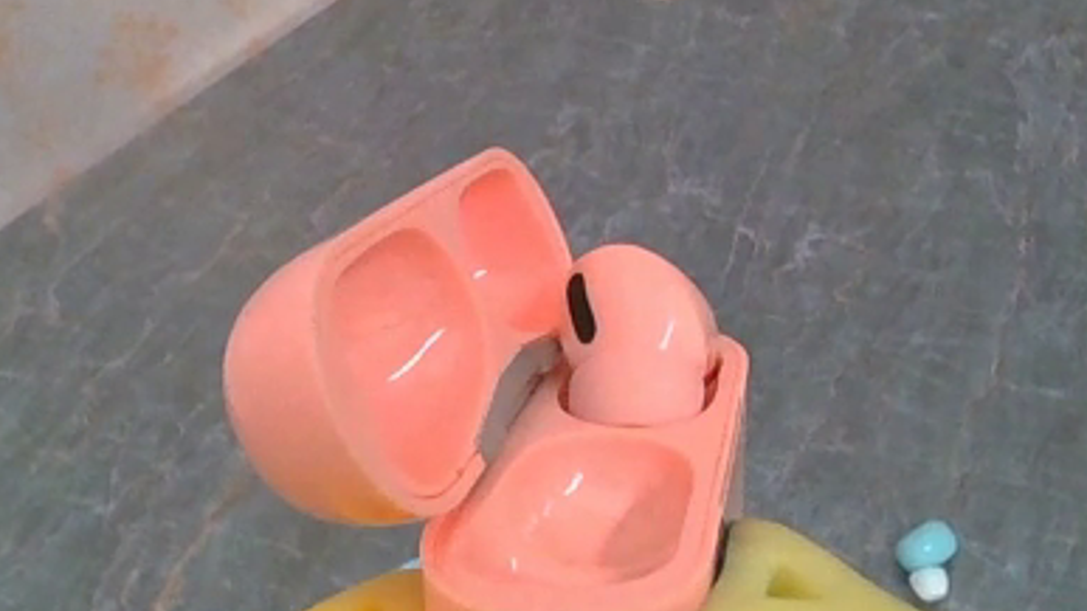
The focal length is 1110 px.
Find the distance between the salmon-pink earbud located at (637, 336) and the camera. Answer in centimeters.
Depth: 10.4 cm.
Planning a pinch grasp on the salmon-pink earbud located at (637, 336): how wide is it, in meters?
I'd estimate 0.014 m.
